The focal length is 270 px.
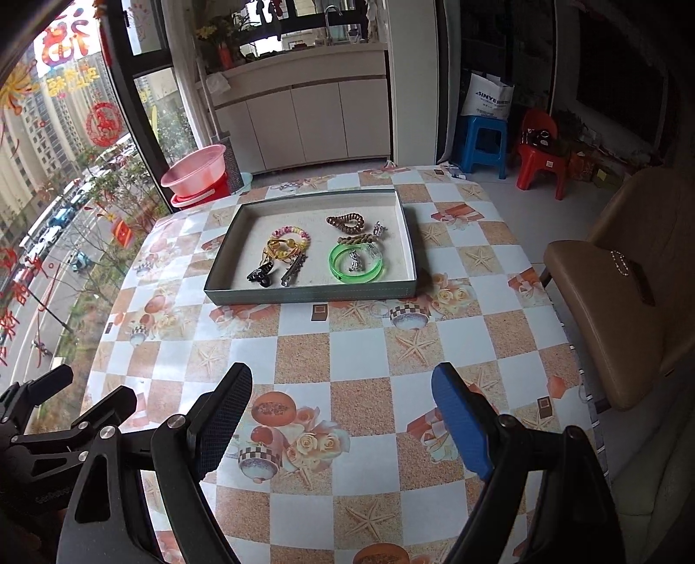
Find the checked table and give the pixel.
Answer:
(360, 347)

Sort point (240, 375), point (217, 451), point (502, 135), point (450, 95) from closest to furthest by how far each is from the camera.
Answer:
point (217, 451), point (240, 375), point (450, 95), point (502, 135)

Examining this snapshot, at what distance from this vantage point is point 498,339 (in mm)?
287

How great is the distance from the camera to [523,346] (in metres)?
0.275

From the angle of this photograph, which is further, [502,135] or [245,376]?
[502,135]

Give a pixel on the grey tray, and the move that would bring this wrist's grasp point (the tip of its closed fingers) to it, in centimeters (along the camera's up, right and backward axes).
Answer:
(303,297), offset (3.5, -4.9, -21.7)

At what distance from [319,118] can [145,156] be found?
3.480ft

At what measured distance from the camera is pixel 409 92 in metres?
1.133

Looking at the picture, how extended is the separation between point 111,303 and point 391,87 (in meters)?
1.825

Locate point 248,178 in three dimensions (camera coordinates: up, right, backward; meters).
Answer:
(0.781, -0.609, -1.580)

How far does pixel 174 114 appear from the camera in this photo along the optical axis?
1.189 m

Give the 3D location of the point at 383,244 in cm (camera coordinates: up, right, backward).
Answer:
(7.9, 6.5, -39.9)

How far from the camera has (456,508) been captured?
0.595 ft

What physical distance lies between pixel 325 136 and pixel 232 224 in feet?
4.593

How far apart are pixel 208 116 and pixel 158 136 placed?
1.207 feet

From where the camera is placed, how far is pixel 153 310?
15.04 inches

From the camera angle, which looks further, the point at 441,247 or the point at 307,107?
the point at 307,107

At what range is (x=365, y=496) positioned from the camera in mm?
207

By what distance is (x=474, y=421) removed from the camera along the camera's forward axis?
0.242 feet
